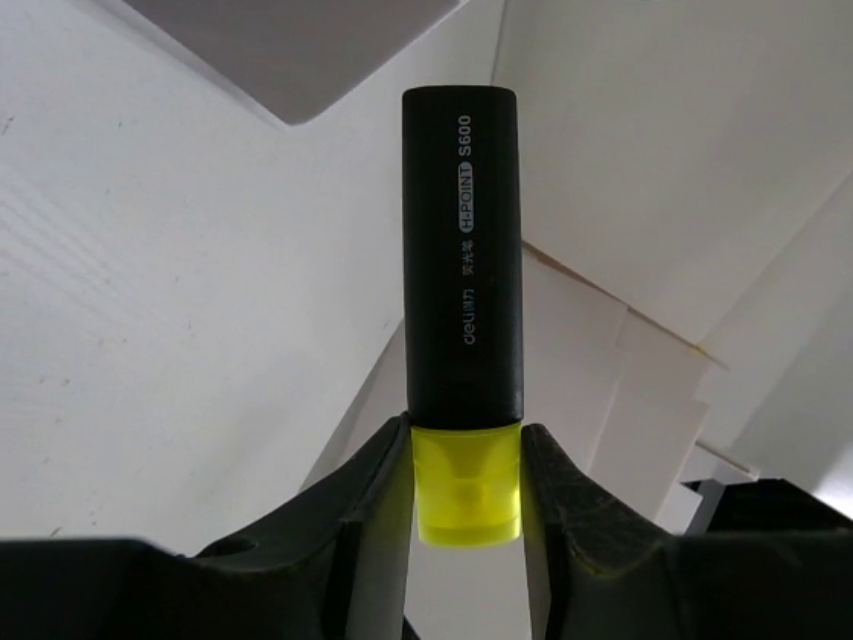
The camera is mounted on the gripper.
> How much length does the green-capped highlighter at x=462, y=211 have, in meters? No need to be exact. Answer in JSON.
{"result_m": 0.10}
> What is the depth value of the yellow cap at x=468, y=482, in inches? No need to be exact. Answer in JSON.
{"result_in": 5}
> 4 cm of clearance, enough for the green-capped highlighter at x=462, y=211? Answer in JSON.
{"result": true}
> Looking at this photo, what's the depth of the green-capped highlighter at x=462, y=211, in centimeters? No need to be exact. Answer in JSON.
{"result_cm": 12}
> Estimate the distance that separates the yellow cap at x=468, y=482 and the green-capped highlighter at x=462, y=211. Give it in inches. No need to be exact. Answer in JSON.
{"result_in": 2}
